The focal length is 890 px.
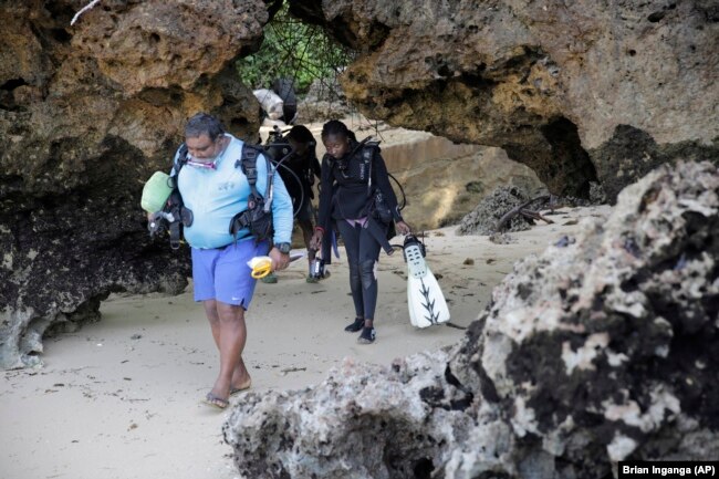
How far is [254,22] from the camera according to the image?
18.6ft

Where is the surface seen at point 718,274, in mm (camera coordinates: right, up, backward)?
(1153, -114, -2863)

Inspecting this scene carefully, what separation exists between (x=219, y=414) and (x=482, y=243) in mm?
5694

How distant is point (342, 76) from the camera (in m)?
6.59

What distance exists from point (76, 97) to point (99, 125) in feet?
0.78

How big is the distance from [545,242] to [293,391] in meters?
6.44

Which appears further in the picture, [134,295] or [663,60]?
[134,295]

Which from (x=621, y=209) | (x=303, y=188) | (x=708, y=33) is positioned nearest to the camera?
(x=621, y=209)

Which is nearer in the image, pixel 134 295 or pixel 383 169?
pixel 383 169

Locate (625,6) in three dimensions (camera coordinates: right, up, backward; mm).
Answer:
(1571, 1378, -5262)

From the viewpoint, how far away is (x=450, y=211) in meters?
14.1

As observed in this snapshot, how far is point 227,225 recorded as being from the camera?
5.12 m

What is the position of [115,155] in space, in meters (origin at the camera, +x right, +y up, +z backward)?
(-1.77, 0.61, -6.46)

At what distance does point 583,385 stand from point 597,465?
0.92 ft

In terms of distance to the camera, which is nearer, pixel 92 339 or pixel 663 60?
pixel 663 60

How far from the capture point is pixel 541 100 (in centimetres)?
596

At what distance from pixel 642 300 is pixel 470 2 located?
11.2ft

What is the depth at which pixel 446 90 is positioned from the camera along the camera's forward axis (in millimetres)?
6523

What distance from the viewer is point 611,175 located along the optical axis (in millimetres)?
5531

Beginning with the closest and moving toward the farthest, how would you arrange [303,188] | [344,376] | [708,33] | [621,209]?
[621,209], [344,376], [708,33], [303,188]

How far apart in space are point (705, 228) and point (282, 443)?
1.86m

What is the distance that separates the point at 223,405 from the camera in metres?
5.08

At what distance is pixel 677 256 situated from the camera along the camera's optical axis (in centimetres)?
288
